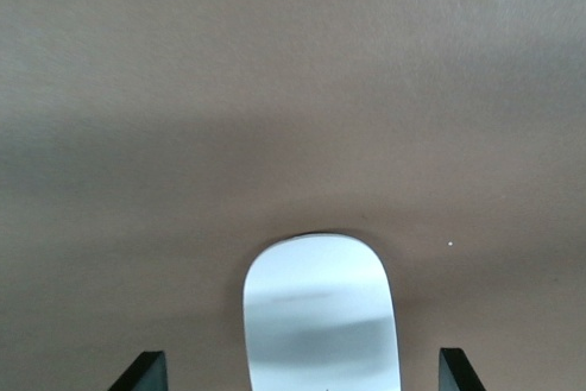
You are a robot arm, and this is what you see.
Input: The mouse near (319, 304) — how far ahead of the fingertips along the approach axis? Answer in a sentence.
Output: Along the gripper's pointing direction, the mouse near (319, 304) lies ahead of the fingertips by 2.1 centimeters.
